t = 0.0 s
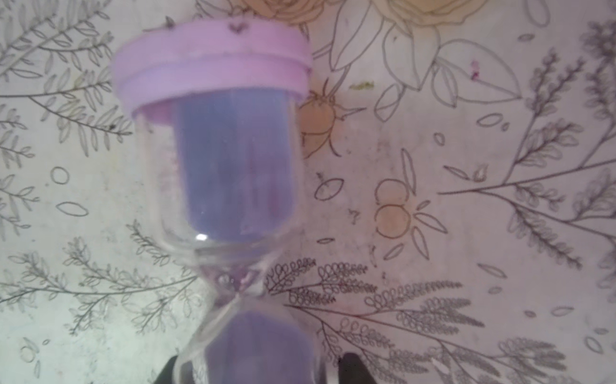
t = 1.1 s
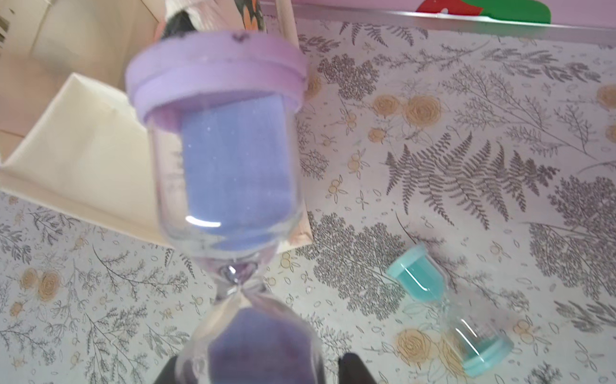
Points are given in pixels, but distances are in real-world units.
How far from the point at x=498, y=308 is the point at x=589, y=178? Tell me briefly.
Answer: I get 14.9 cm.
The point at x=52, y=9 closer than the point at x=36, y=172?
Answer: No.
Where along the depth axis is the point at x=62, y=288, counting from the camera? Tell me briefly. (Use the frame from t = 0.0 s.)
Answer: It's about 10.3 cm away.
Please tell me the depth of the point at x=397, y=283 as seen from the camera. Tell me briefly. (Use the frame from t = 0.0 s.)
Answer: It's 10.7 cm away.
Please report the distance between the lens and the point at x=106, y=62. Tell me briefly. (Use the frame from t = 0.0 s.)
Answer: Roughly 9.3 cm from the viewpoint.
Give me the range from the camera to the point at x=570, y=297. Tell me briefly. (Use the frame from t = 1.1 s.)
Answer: Depth: 31.5 cm.
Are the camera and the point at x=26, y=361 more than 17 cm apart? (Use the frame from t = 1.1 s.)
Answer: Yes.
